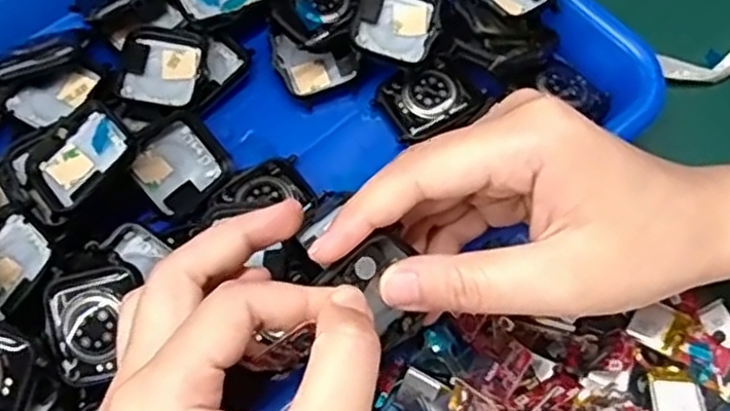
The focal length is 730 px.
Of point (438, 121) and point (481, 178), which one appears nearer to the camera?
point (481, 178)

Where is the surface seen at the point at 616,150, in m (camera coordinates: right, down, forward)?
(0.079, -0.017, 0.227)

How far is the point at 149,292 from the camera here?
0.737 feet

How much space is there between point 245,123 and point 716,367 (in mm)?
220

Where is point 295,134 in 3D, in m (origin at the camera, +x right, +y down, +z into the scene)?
(-0.031, -0.032, 0.329)

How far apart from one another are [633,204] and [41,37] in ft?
0.858

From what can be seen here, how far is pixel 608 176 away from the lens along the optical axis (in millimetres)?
219

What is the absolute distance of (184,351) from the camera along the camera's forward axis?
197mm

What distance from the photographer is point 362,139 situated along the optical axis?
0.328m

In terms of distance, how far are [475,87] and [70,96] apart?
18.3 cm

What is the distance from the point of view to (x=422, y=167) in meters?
0.219

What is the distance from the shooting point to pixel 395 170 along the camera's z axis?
0.729 ft

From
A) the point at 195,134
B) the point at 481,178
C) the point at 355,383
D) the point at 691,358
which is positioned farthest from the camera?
the point at 195,134

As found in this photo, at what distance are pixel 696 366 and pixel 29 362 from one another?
0.810 feet

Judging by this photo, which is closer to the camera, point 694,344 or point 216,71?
point 694,344

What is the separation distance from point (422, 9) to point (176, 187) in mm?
137

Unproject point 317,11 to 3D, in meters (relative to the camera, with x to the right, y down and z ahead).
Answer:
(-0.022, -0.087, 0.327)

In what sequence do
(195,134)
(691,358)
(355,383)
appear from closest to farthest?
(355,383) < (691,358) < (195,134)

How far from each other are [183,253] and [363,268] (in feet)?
0.190

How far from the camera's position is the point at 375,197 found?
0.224 meters

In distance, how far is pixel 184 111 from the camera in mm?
316

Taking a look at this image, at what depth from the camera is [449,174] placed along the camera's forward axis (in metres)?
0.219

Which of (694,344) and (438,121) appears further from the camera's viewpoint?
(438,121)
